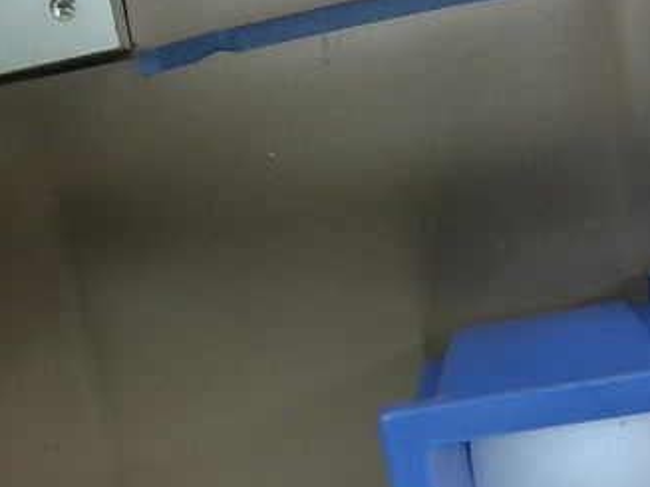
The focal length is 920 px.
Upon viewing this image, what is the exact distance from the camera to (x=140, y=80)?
0.387 meters

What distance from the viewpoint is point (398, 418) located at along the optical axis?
0.793ft

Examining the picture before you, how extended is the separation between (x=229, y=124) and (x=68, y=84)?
0.230ft

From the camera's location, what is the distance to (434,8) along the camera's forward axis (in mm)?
362

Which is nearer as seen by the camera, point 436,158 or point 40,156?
point 436,158

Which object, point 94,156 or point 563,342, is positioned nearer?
point 563,342

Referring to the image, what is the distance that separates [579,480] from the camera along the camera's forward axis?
34.4 centimetres

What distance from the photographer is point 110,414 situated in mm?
407

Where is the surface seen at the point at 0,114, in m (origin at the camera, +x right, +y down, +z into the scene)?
(-0.137, -0.054, 0.398)

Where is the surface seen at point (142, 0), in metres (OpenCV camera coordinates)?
(-0.074, -0.097, 0.382)

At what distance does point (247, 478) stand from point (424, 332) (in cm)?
10.3

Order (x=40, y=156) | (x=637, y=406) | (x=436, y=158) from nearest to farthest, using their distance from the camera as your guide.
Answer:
(x=637, y=406) < (x=436, y=158) < (x=40, y=156)

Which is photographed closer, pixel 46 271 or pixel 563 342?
pixel 563 342

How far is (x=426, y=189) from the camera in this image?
37.2cm

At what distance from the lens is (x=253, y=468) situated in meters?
0.399

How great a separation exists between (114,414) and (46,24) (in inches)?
6.55

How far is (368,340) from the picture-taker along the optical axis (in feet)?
1.257

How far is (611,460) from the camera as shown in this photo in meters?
0.341

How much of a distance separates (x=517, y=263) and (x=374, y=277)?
0.192 feet

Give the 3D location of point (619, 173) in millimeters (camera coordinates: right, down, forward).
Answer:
(115, -27, 358)

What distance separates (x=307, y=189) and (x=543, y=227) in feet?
0.317

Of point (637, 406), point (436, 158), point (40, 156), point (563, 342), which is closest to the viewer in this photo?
point (637, 406)

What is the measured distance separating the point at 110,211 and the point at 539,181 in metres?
0.179
